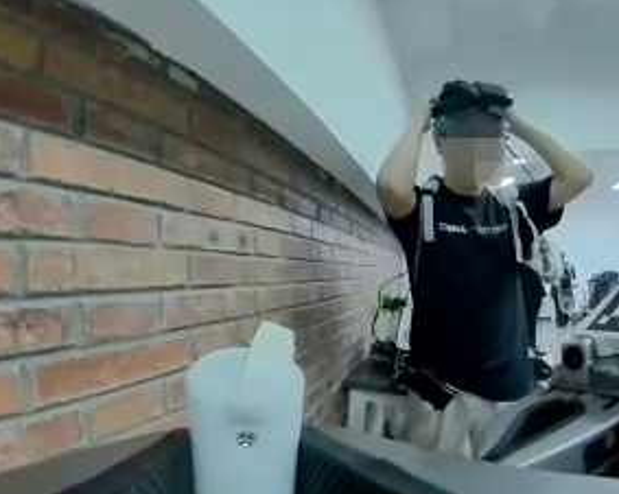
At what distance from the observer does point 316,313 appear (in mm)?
903

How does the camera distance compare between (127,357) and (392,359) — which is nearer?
(127,357)

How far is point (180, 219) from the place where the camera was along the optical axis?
17.23 inches

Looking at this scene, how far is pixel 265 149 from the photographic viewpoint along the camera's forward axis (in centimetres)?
68.3

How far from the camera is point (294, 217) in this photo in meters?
0.80

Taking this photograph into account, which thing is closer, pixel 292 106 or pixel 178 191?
pixel 178 191

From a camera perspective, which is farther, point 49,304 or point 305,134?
point 305,134

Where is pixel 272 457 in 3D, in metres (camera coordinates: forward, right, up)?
(0.080, -0.008, -0.058)

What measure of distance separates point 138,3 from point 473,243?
33.68 inches

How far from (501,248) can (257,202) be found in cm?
64.0

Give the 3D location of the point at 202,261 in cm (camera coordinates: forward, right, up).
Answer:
(47.7, -16.0, -2.1)

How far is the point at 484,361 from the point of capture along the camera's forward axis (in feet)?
2.64

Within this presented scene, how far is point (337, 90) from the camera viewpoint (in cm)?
74.4

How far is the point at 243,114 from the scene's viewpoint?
1.996ft

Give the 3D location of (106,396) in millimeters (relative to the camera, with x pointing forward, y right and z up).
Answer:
(299, -221, -168)

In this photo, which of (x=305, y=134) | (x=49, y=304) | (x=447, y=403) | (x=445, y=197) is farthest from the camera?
(x=445, y=197)

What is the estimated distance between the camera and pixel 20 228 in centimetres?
22.9

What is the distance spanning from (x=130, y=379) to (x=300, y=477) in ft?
1.09

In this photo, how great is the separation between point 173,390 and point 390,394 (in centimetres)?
85.8

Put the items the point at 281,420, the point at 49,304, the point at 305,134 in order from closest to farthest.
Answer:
the point at 281,420
the point at 49,304
the point at 305,134

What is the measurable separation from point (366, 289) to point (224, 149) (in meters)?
1.07

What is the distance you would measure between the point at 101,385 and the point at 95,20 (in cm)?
43.5

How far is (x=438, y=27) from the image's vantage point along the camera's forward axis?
2.43 meters
